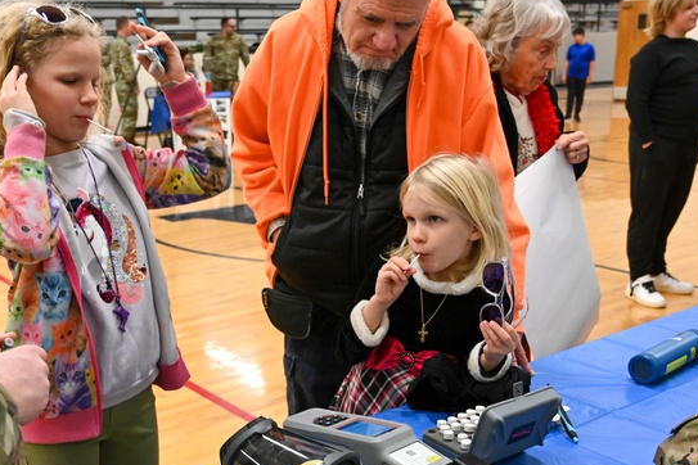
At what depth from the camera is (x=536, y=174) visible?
2685 mm

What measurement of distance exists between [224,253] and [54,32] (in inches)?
167

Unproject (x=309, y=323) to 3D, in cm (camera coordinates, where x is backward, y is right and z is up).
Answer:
(-206, -11, -24)

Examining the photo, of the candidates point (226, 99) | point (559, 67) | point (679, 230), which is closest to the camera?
point (679, 230)

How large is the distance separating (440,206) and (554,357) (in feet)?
2.38

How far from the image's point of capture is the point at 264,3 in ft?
52.8

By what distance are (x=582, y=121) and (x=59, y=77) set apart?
1312 centimetres

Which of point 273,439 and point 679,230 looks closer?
point 273,439

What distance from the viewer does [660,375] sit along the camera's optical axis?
2090mm

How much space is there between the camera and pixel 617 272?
5.22 metres

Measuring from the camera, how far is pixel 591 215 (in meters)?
6.95

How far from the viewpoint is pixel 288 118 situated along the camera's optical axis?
2.03 m

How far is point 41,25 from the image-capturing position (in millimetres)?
1494

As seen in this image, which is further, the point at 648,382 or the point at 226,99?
the point at 226,99

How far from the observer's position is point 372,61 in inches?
76.6

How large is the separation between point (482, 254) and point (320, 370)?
55 cm

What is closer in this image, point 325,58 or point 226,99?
point 325,58

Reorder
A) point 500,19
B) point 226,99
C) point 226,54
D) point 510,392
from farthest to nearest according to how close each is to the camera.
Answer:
point 226,54 > point 226,99 > point 500,19 > point 510,392

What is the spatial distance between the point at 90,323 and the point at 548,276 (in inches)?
67.5

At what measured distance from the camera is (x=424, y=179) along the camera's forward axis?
183cm

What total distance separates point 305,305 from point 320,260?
0.14 metres

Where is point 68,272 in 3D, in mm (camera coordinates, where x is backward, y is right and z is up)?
(-1498, -563, -80)

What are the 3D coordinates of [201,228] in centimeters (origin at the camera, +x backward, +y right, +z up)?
(-657, -127, 4)
